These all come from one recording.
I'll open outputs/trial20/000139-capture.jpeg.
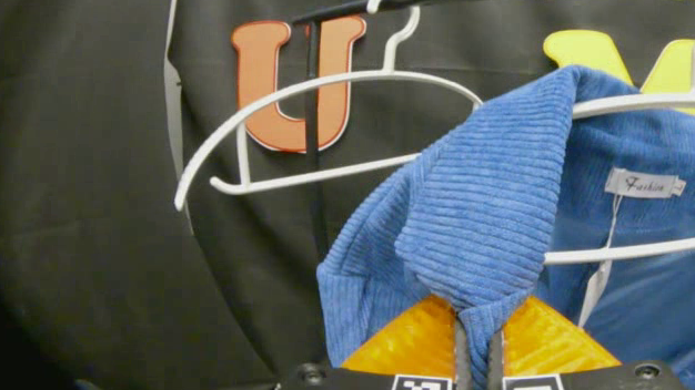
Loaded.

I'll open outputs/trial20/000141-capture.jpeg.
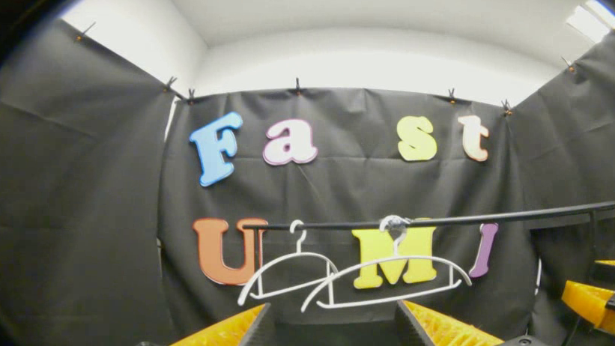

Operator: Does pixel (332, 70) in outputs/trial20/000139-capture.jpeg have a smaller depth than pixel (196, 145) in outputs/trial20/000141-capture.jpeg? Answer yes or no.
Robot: yes
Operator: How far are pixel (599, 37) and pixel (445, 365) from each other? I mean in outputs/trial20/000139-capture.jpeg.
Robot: 0.58 meters
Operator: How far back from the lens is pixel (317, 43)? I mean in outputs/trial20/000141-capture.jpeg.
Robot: 1.77 meters
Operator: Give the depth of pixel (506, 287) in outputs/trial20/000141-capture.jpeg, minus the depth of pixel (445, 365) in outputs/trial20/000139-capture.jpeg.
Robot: 0.53 meters
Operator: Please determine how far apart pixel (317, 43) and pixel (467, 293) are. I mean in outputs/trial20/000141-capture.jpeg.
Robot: 2.19 meters
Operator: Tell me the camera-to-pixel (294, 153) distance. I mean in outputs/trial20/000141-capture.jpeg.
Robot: 0.92 meters
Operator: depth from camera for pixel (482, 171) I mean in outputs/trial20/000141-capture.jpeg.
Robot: 0.86 meters
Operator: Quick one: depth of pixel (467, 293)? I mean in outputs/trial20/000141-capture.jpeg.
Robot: 0.70 meters
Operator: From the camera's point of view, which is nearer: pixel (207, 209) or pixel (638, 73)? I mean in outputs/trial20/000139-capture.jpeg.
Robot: pixel (638, 73)
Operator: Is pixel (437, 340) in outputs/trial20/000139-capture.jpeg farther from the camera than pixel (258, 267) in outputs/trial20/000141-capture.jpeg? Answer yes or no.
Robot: no
